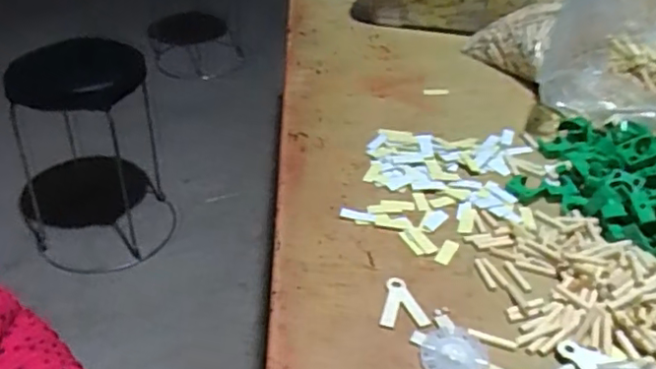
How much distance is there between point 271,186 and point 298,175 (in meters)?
1.21

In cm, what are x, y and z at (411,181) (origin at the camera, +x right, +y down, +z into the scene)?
(7.0, -0.2, 52.7)

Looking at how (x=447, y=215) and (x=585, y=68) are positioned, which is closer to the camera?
(x=447, y=215)

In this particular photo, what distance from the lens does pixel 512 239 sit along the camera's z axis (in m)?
0.47

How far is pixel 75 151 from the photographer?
1496 mm

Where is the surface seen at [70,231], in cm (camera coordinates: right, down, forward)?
(-63.3, 11.6, 148.4)

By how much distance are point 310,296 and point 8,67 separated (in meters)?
1.15

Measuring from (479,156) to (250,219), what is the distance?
1.07 m

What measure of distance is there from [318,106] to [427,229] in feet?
0.69

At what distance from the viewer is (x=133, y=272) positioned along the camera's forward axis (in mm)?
1384

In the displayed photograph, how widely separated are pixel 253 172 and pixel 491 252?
4.331 ft

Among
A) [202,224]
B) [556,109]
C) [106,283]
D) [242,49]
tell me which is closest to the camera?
[556,109]

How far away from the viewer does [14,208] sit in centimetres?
144.8

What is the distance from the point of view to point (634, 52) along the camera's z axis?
2.159 feet

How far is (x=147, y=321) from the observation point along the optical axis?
129.0 centimetres

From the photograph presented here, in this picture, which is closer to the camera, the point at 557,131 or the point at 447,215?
the point at 447,215

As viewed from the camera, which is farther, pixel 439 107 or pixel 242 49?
pixel 242 49

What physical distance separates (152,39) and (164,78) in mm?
312

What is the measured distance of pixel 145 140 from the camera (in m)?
1.58

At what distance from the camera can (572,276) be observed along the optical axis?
43.1cm

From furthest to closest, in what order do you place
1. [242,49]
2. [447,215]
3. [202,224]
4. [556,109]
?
[242,49] > [202,224] > [556,109] > [447,215]

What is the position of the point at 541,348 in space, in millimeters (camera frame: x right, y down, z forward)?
(131, 102, 390)

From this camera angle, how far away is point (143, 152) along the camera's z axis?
5.245 ft
